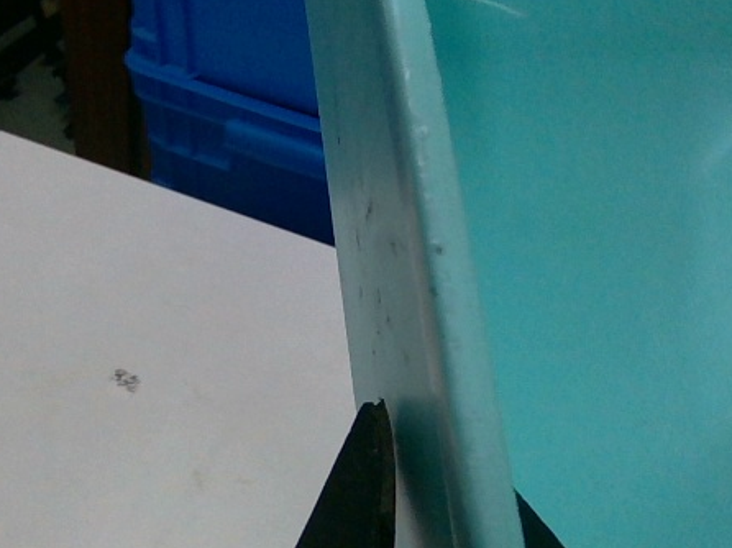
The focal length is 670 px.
how far away is point (534, 77) from the camera in this shot 0.171 metres
Taking point (611, 540) as the reference, how far behind it is point (215, 335) in depth? 0.298 metres
Find the distance between point (424, 133) and the camera. 0.061 metres
Which is nearer in depth, point (447, 547) or the dark-blue crates at (220, 22)? point (447, 547)
Give me the depth of point (220, 18). 0.476 metres
How much distance separates the camera from point (662, 519)? 0.153 metres
Could you tell me how far apart point (662, 519) and the dark-blue crates at (220, 22) really are? 0.438 metres
